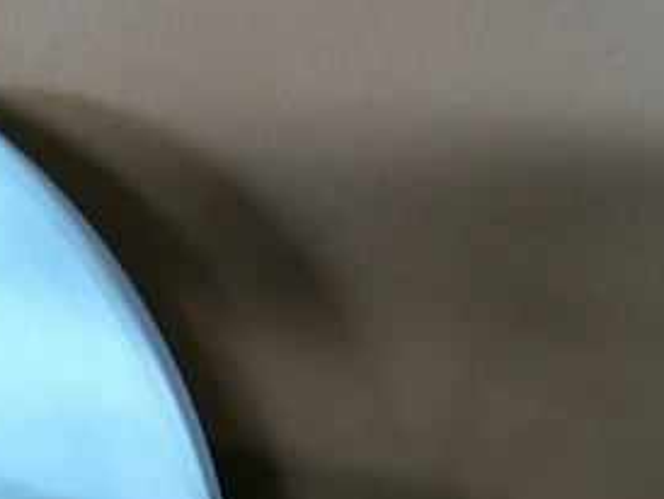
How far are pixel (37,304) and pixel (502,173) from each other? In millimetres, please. 92
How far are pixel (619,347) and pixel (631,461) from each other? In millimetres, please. 18
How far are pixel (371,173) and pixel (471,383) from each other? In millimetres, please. 38
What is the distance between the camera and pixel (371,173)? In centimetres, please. 15.9
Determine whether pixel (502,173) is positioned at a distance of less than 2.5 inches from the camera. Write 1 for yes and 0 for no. 0
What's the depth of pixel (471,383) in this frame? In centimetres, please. 15.7
